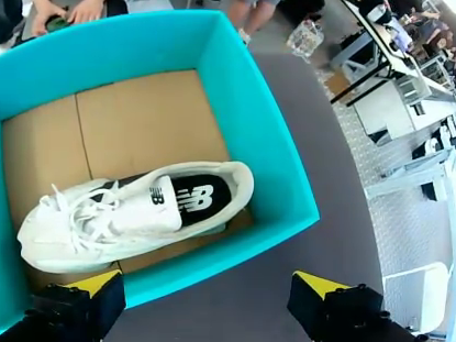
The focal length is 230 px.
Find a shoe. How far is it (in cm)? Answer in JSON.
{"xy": [100, 222], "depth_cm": 20.7}
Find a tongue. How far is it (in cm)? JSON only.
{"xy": [146, 211], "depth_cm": 21.1}
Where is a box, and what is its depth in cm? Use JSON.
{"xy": [93, 55], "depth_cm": 24.4}
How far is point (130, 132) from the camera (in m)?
0.320
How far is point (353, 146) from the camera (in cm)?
160.9
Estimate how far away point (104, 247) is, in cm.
20.5
